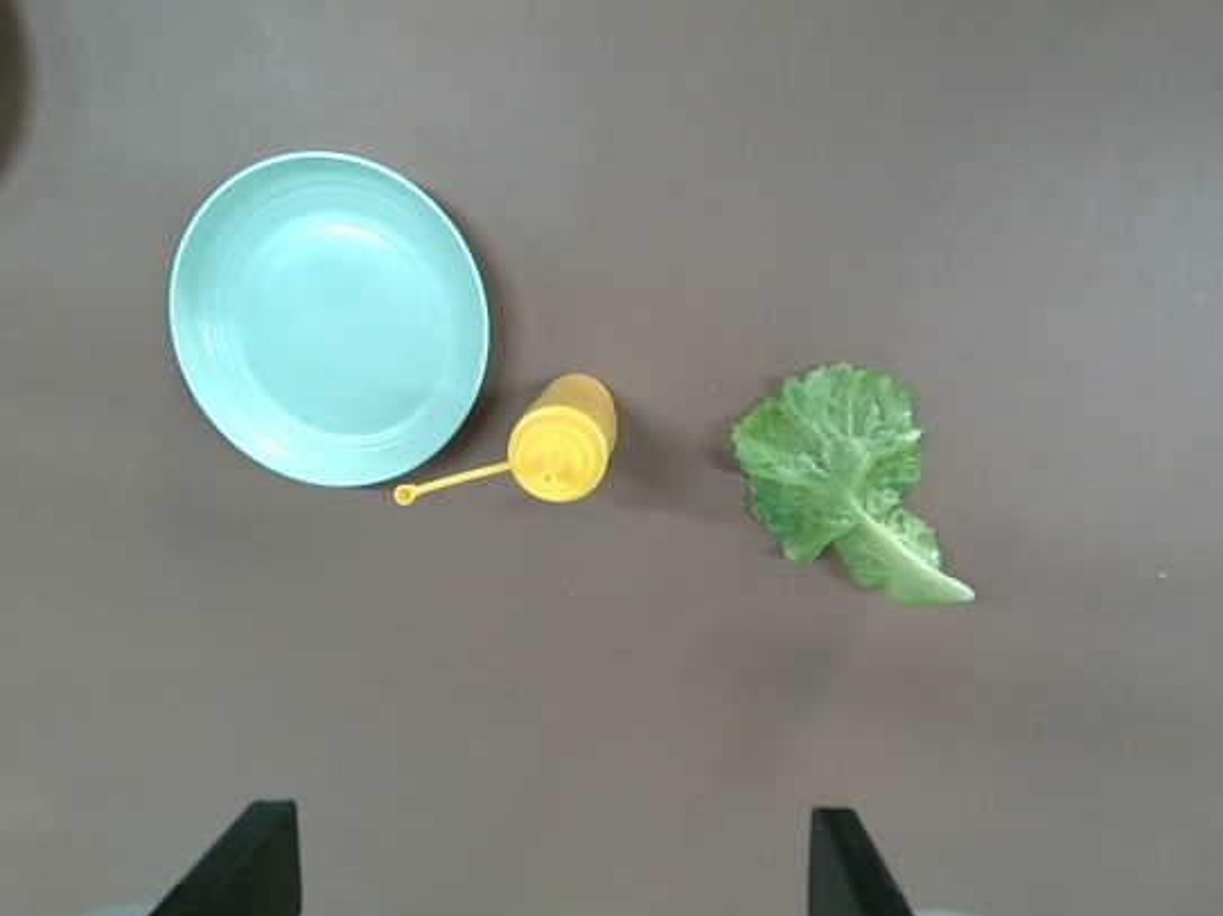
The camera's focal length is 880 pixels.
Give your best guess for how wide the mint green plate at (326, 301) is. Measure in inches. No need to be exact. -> Just about 8 inches.
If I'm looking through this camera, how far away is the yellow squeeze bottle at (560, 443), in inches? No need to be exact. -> Depth: 16 inches.
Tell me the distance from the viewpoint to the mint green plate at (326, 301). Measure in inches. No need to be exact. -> The camera is 21 inches from the mint green plate at (326, 301).
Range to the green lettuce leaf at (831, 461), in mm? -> I'd estimate 533 millimeters.
